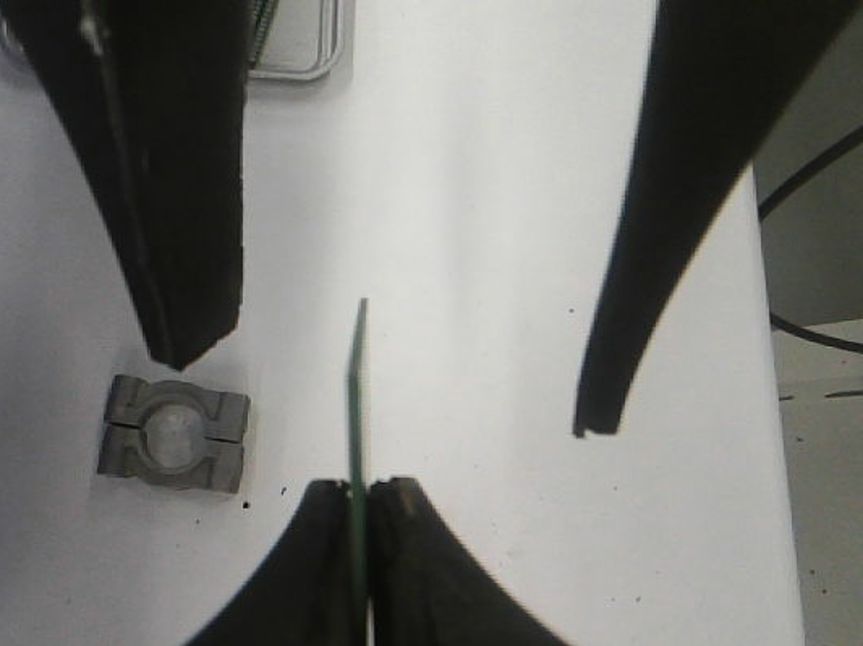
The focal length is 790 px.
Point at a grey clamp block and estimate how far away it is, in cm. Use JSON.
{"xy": [175, 433], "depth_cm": 30.6}
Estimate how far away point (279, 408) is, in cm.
31.3
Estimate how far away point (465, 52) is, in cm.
35.2
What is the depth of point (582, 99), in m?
0.348
